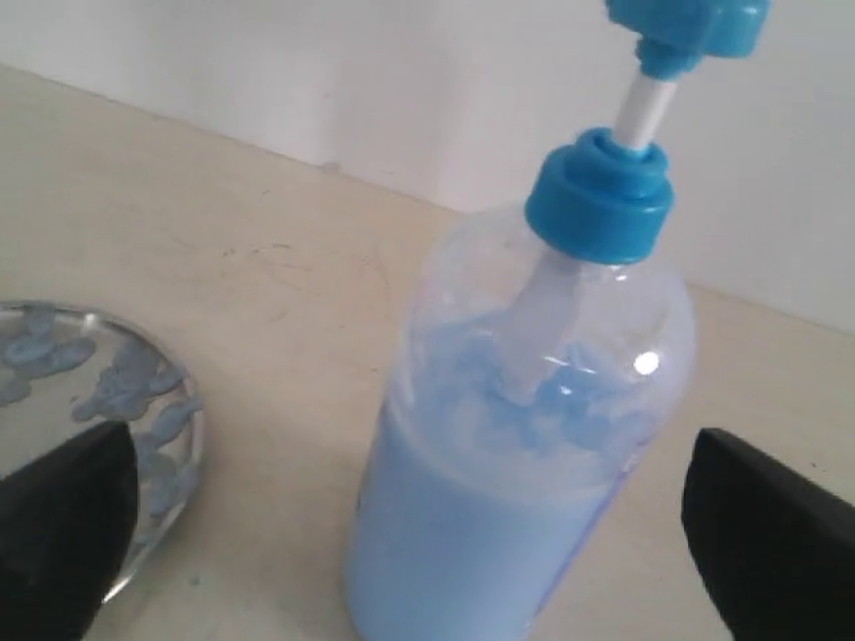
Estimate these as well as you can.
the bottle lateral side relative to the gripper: right
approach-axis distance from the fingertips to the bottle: 4 cm
